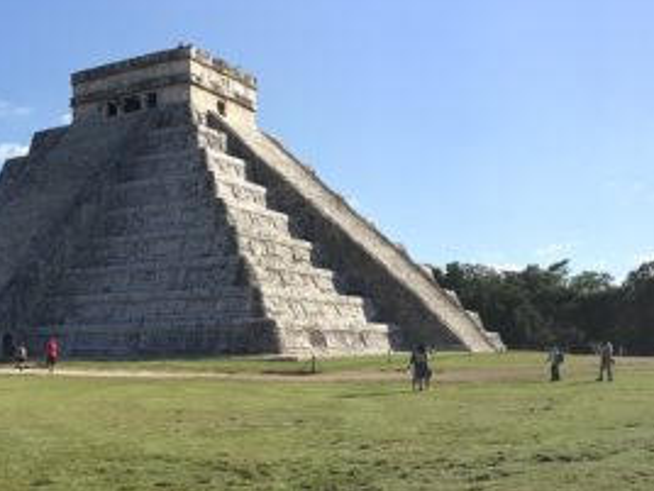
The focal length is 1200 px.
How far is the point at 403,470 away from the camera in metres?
11.2

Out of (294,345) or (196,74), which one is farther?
(196,74)

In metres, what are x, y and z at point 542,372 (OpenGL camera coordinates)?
(5.57, -3.45, -33.38)

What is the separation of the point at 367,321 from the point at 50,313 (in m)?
13.6

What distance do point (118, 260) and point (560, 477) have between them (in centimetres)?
4293

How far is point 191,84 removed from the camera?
6362cm

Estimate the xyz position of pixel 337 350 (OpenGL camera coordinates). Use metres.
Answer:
(0.27, -4.13, -47.43)

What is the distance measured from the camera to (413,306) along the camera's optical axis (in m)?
53.3

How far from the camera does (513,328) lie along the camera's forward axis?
79145mm

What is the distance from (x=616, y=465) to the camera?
11.4 metres

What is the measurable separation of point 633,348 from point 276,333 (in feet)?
146

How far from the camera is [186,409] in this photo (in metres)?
19.1

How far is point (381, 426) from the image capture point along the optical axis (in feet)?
52.0

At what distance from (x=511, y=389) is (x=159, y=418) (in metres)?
9.70

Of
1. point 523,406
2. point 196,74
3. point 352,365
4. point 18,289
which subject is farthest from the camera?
point 196,74

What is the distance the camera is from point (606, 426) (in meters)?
15.6

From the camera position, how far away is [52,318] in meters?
49.7

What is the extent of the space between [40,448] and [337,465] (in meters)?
3.55

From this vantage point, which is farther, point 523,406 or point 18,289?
point 18,289

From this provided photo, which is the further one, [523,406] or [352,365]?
[352,365]

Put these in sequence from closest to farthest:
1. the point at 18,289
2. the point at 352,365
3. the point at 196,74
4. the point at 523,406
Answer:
1. the point at 523,406
2. the point at 352,365
3. the point at 18,289
4. the point at 196,74

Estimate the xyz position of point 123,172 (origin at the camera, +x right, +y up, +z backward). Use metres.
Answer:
(-10.08, 3.60, -58.26)

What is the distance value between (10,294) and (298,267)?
12417 mm
